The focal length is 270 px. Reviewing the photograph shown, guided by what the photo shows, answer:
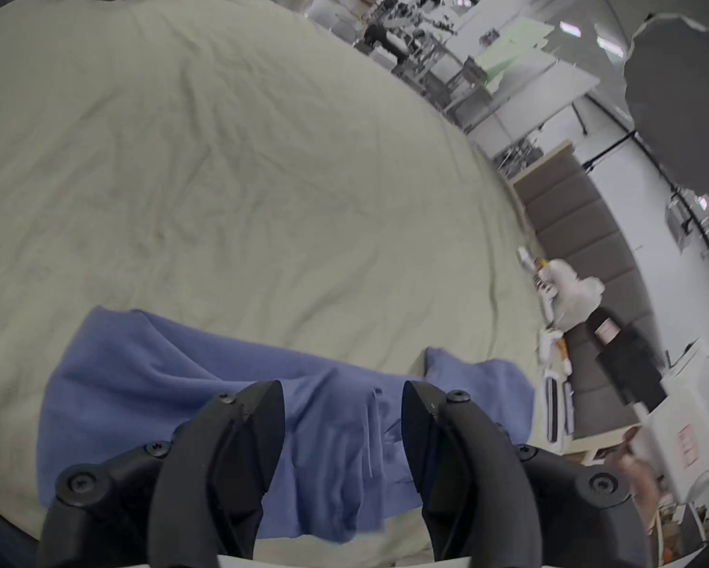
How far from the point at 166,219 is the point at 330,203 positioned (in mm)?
158

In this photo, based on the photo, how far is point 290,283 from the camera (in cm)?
19.9

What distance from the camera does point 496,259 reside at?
506 mm

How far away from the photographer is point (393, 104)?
52.9 cm

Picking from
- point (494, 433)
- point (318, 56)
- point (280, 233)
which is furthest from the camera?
point (318, 56)

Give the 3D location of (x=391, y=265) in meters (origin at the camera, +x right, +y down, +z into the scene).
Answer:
(0.040, -0.019, 0.284)

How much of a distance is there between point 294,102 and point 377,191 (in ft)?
0.548

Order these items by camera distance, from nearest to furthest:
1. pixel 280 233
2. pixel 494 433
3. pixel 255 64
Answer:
pixel 494 433, pixel 280 233, pixel 255 64

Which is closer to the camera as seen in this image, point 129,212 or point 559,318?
point 129,212

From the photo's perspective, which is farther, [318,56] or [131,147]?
[318,56]

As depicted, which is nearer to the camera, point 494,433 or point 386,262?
point 494,433

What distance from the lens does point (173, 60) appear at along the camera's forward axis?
0.191 meters

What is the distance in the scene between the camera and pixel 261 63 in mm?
289

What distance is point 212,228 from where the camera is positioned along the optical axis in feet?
0.567

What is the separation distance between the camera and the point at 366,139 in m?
0.364

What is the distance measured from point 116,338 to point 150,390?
34 mm

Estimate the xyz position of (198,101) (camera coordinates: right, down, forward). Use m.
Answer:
(-0.159, -0.184, 0.199)

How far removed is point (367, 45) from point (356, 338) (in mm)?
3999

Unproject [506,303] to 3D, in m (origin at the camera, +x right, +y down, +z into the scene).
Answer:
(0.289, 0.041, 0.461)

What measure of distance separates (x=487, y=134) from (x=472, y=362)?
3.260m

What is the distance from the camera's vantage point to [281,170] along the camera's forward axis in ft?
0.772

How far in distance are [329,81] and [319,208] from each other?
31.9cm

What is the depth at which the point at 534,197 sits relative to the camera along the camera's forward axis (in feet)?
3.191
